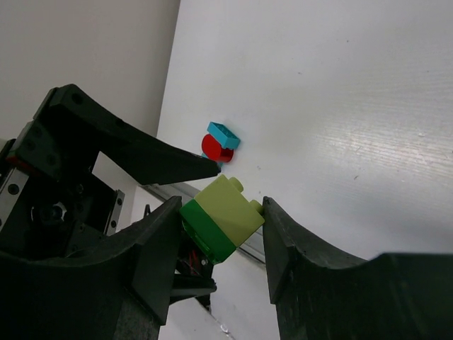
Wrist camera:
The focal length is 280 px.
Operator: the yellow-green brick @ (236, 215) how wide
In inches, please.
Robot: approx. 0.7 in
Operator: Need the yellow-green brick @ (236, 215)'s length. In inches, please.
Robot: approx. 1.2 in
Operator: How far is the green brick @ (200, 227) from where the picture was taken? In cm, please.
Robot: approx. 13.0 cm
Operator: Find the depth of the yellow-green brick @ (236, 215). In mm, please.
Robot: approx. 131 mm
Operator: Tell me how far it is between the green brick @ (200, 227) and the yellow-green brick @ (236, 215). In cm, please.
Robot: approx. 1.8 cm
